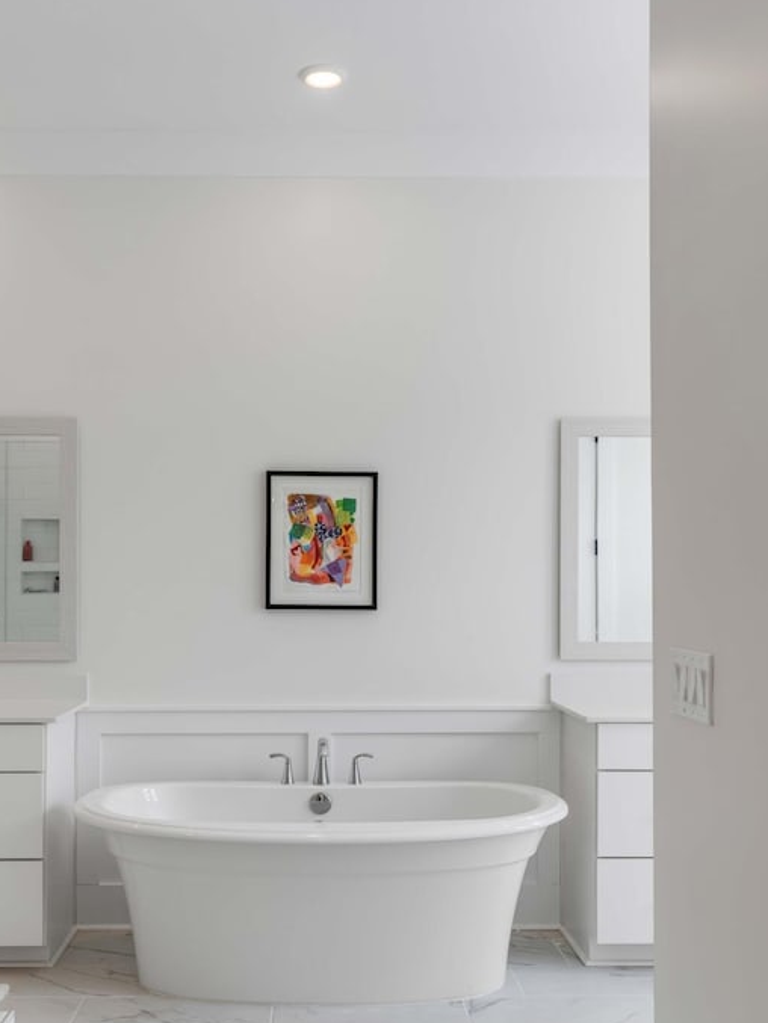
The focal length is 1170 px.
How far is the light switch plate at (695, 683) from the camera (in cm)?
189.2
